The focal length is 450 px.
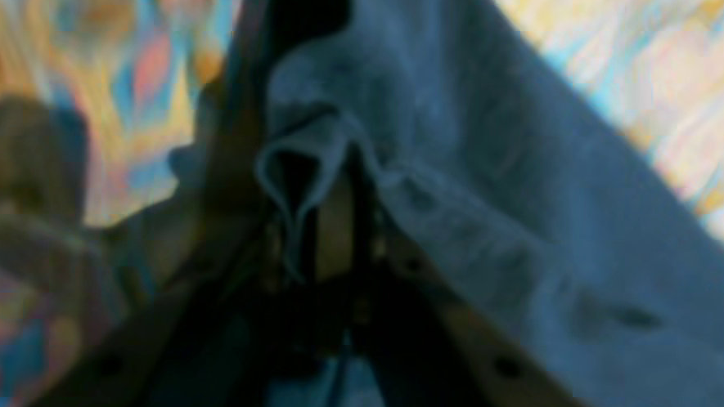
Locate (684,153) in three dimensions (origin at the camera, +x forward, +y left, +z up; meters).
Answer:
(0.185, -0.124, 0.019)

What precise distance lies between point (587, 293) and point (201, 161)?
14.3cm

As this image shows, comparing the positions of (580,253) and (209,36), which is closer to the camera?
(209,36)

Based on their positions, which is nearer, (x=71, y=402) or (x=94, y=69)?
(x=71, y=402)

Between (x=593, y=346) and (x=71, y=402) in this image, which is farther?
(x=593, y=346)

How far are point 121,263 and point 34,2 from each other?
0.232 feet

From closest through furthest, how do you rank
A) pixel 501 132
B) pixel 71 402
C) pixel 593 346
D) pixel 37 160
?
pixel 71 402
pixel 37 160
pixel 501 132
pixel 593 346

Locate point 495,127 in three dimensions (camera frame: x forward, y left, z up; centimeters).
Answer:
(14.4, -4.1, 2.4)

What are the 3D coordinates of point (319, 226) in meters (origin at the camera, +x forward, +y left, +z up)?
(0.096, 0.010, -0.005)

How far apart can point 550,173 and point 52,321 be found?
158 millimetres

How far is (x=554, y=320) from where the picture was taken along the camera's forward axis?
16.4cm

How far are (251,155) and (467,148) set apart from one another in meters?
0.07

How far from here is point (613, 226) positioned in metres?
0.17

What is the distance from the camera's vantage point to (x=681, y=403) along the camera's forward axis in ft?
0.62

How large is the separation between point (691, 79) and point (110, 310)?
0.22m

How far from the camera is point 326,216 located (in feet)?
0.32

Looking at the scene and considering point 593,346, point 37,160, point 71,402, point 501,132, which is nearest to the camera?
point 71,402

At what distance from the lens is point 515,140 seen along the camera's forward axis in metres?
0.15

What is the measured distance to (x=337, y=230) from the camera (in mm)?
97

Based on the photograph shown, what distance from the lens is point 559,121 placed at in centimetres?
15.1

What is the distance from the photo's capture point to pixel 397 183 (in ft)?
0.44

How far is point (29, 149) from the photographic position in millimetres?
109

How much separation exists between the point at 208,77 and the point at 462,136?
0.256 ft
